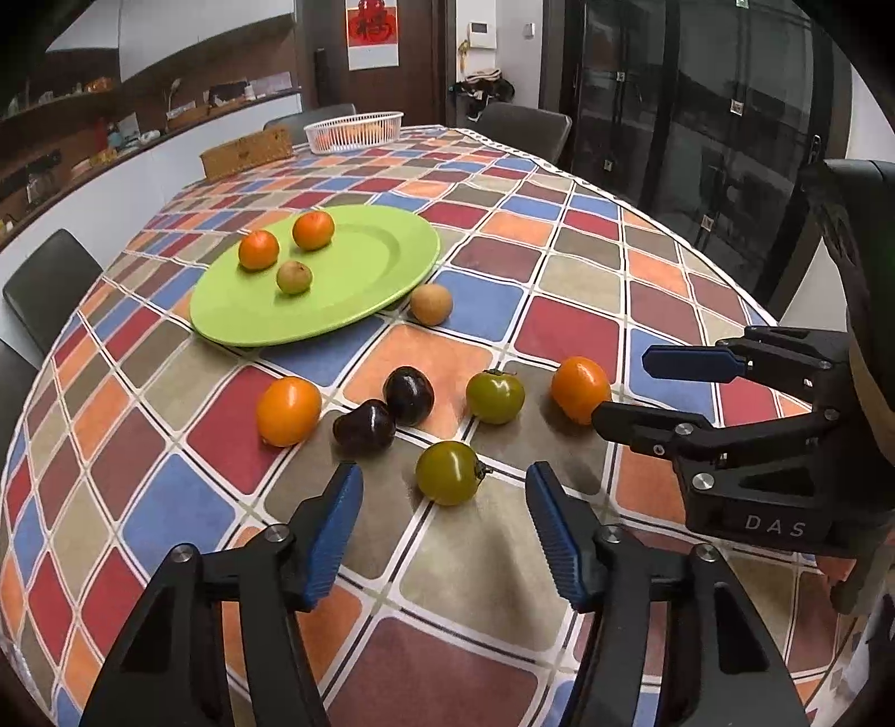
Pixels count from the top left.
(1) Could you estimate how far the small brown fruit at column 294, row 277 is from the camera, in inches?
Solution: Roughly 8.8 in.
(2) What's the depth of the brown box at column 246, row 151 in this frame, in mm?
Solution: Roughly 624 mm.
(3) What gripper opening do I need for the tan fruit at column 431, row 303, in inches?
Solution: Roughly 1.1 in.
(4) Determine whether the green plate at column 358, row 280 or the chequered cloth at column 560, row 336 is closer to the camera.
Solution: The chequered cloth.
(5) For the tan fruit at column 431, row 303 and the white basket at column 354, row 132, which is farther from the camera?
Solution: The white basket.
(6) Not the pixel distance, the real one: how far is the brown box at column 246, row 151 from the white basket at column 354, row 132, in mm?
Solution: Roughly 290 mm.
